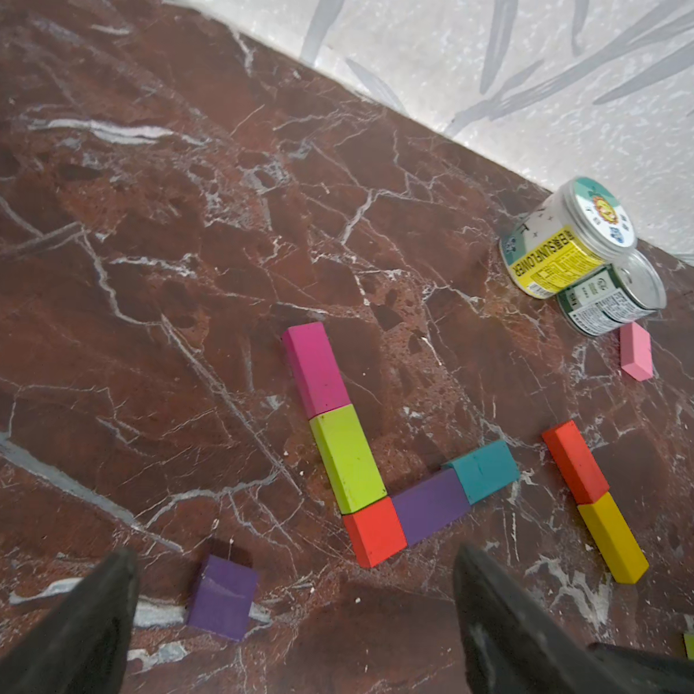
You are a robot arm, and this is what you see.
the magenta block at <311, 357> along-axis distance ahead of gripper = 175 mm
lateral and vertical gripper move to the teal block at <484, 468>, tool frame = Right: 142 mm / down: 120 mm
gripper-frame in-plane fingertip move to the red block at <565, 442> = Right: 234 mm / down: 132 mm
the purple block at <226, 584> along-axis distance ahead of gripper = 64 mm
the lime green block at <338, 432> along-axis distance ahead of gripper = 142 mm
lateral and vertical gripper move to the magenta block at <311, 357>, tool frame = Right: 12 mm / down: 40 mm
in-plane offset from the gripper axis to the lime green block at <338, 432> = Right: 29 mm / down: 75 mm
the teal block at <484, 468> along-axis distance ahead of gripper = 158 mm
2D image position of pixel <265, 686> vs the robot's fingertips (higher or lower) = Lower
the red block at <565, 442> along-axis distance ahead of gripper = 202 mm
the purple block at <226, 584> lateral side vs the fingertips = Left
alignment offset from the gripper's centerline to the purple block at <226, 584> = Left: 35 mm / down: 104 mm
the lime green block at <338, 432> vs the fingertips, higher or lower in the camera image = Higher
